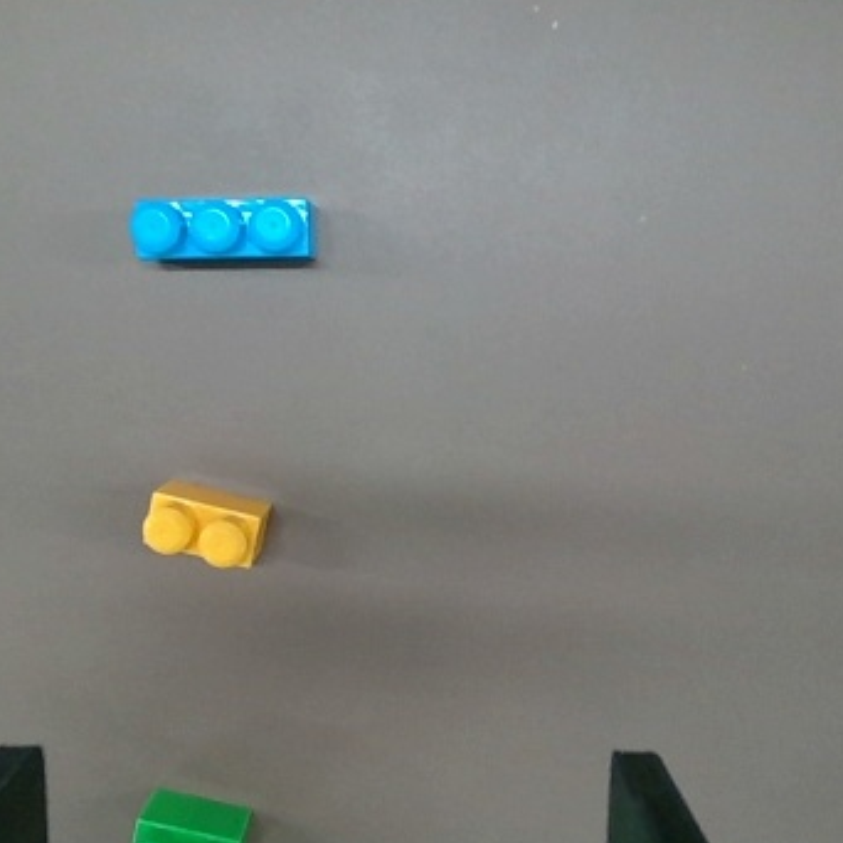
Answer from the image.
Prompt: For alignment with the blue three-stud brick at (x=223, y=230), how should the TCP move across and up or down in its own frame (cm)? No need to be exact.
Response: Move the gripper 8 cm to the left and 13 cm up.

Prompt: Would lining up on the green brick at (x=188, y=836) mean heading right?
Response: No.

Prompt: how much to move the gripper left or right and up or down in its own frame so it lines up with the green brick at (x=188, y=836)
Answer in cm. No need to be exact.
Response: Aligning the claw with the green brick at (x=188, y=836) in the gripper frame takes 11 cm to the left and 22 cm down.

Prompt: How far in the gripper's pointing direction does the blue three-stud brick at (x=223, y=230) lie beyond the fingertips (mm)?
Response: About 354 mm, forward only.

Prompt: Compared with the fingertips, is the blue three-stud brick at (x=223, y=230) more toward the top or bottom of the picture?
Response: The blue three-stud brick at (x=223, y=230) is closer to the top edge than the fingertips.

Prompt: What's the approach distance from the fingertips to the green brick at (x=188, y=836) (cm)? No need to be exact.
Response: Looks like 38 cm.

